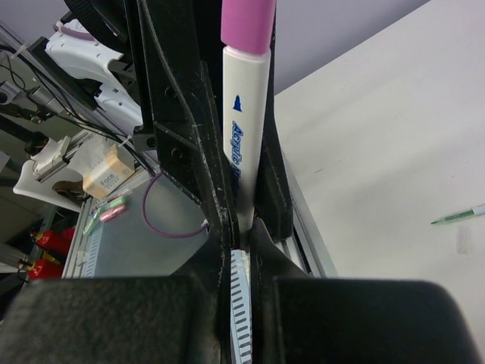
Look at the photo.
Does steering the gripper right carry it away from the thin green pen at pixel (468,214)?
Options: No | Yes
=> No
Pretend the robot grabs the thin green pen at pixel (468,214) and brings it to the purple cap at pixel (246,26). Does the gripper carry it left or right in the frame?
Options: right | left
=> left
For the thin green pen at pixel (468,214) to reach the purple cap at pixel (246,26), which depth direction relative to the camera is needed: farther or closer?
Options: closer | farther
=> closer
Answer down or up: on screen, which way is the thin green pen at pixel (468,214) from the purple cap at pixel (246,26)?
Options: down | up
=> down
